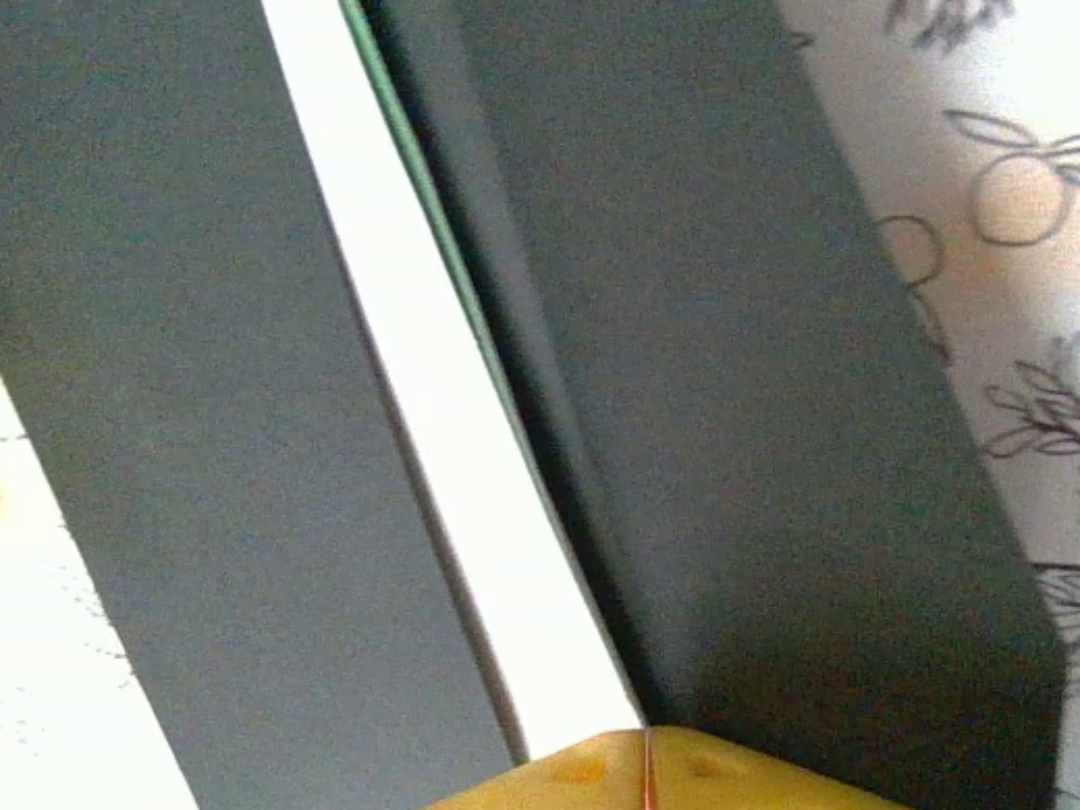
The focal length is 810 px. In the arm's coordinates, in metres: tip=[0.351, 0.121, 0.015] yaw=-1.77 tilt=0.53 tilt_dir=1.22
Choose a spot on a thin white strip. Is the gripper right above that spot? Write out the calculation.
Thin white strip: pixel (563, 682)
Where the gripper would land: (662, 748)
Error right in the picture ≈ -0.012 m
Error up in the picture ≈ 0.006 m
Picture right, in the arm's axes = (cos(yaw), sin(yaw)) = (cos(-1.77), sin(-1.77)) = (-0.198, -0.980)
Picture up, in the arm's axes = (-sin(yaw), cos(yaw)) = (0.980, -0.198)
Move = error right × picture right + error up × picture up = -0.012 × (-0.198, -0.980) + 0.006 × (0.980, -0.198) = (0.008, 0.011) m
New position = tip + move = (0.351, 0.121) + (0.008, 0.011) = (0.359, 0.132) m
Distance to move = √(0.008² + 0.011²) = 0.014 m
Lined up (within 0.02 m)? 0.014 < 0.02, so yes
